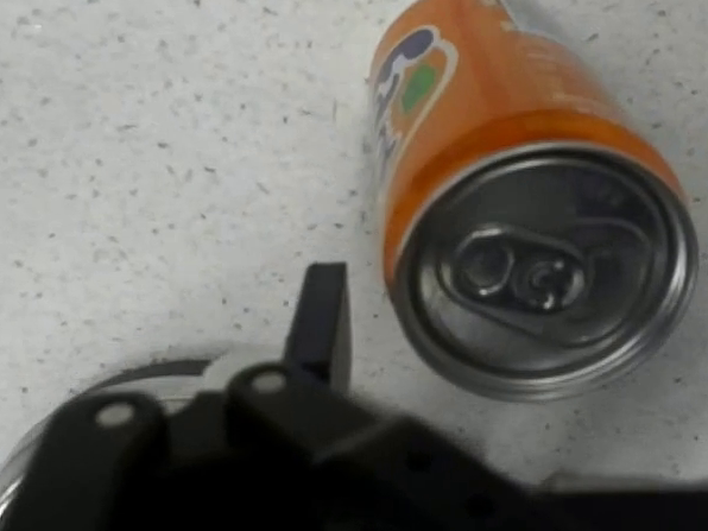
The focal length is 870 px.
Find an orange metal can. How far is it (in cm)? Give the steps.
Pixel: (536, 223)
Edges: (389, 292), (620, 108)
Apparent span = √((620 − 389)² + (292 − 108)²) = 295 px
Actual span ≈ 5.2 cm
Depth = focal length × actual span ÷ apparent span = 870 × 5.2 ÷ 295 = 15.3 cm
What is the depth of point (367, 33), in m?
0.236
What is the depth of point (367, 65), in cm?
24.1
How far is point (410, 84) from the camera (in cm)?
18.3
